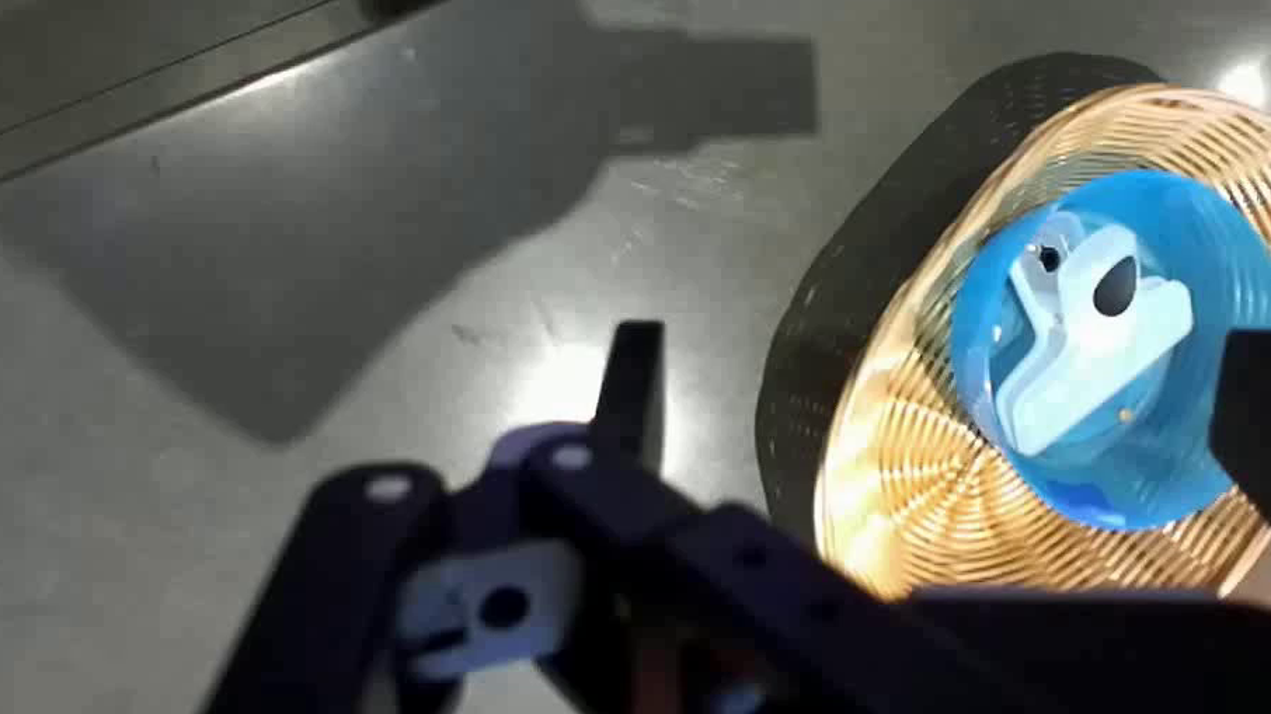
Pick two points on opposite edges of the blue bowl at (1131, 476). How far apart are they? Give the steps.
Real size ≈ 12.1 cm
Edge pixels: (1051, 507), (1171, 174)
Size in the image = √((1171 − 1051)² + (507 − 174)²) = 354 px
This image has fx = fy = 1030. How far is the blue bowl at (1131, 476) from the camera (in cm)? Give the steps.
Distance from the camera = focal length × real size / size in the image = 1030 × 12.1 / 354 = 35.2 cm
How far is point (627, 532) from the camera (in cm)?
9.8
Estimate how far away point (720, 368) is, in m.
0.359
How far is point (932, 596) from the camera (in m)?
0.098
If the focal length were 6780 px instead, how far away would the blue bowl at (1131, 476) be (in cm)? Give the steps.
Distance from the camera = focal length × real size / size in the image = 6780 × 12.1 / 354 = 231.7 cm
